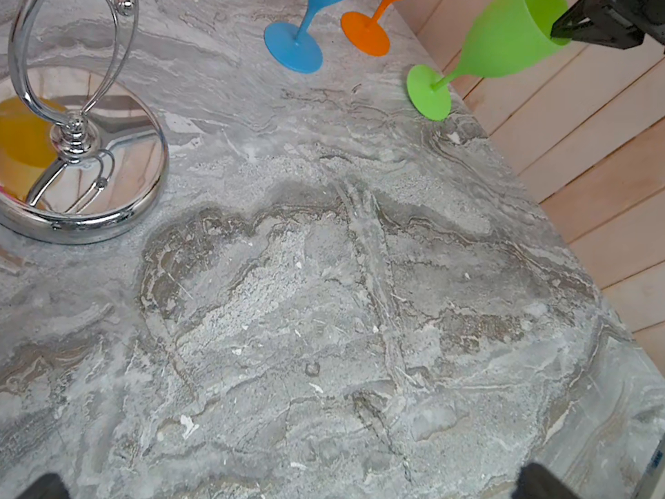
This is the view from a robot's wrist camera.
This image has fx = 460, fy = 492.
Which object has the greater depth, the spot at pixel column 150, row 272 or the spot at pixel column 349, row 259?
the spot at pixel column 349, row 259
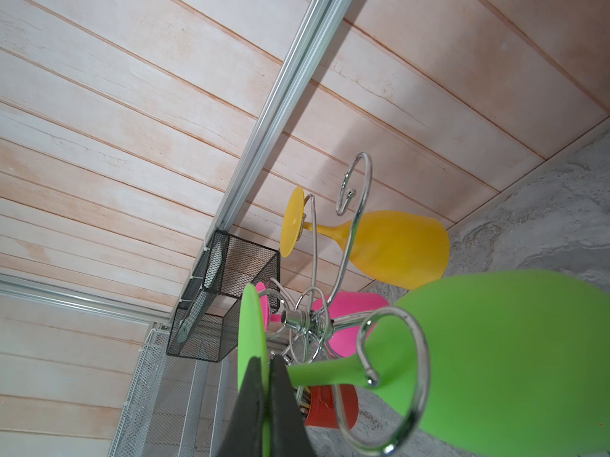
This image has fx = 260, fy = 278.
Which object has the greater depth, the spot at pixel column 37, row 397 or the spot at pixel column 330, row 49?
the spot at pixel column 37, row 397
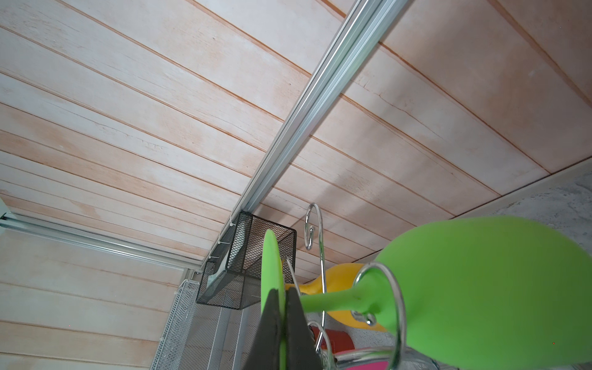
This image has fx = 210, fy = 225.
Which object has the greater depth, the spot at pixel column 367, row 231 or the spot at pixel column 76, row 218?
the spot at pixel column 76, row 218
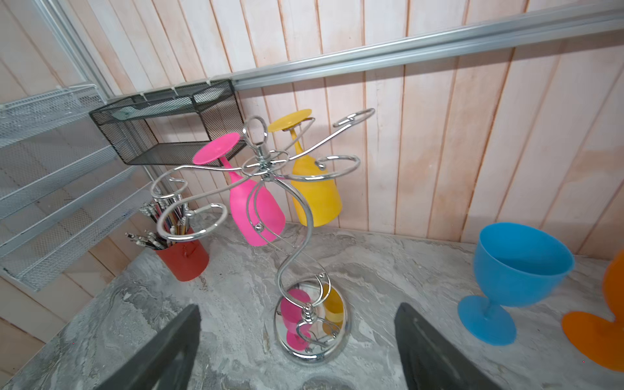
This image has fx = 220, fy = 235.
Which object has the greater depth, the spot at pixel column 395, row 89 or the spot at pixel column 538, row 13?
the spot at pixel column 395, row 89
